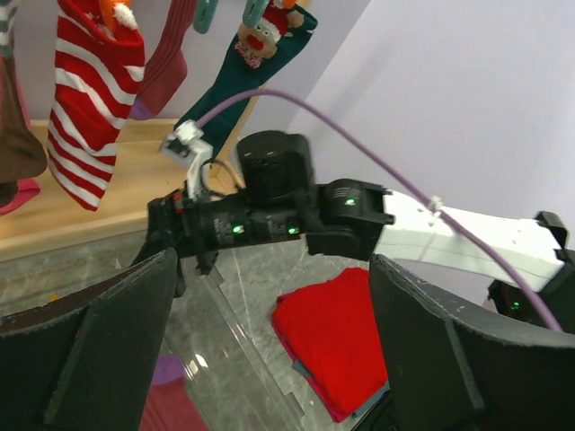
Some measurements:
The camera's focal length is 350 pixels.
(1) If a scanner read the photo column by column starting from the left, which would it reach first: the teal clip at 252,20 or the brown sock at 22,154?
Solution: The brown sock.
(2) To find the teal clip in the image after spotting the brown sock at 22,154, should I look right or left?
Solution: Right.
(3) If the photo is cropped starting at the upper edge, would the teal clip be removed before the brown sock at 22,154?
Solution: Yes.
